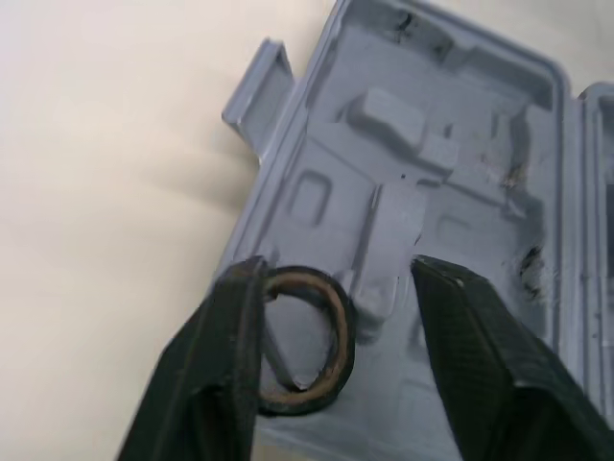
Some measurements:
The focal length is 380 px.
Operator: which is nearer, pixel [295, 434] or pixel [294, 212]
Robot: Looking at pixel [295, 434] and pixel [294, 212], the camera sits closer to pixel [295, 434].
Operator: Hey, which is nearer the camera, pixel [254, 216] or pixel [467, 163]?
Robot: Between pixel [254, 216] and pixel [467, 163], the one more in the foreground is pixel [254, 216].
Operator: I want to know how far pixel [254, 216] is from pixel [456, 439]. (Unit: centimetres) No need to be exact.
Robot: A string stretched from pixel [254, 216] to pixel [456, 439] would measure 8 cm.
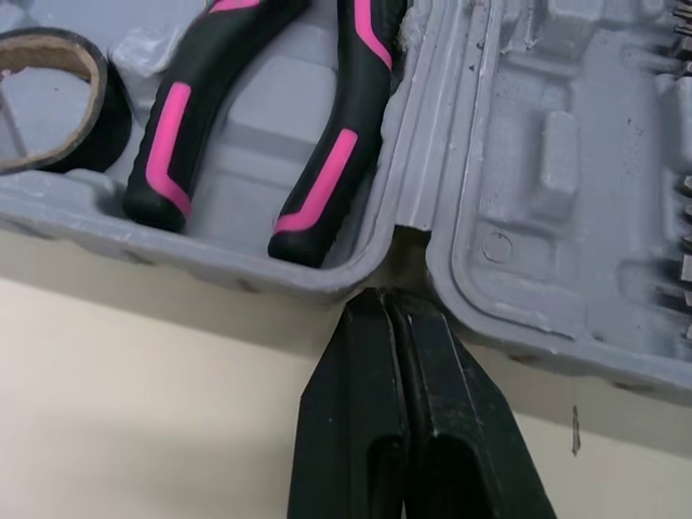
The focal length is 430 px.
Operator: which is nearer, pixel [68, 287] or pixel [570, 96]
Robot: Looking at pixel [68, 287] and pixel [570, 96], the camera sits closer to pixel [68, 287].
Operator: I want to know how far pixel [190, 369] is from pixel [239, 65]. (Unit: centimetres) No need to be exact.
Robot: A string stretched from pixel [190, 369] to pixel [239, 65] would measure 8 cm.
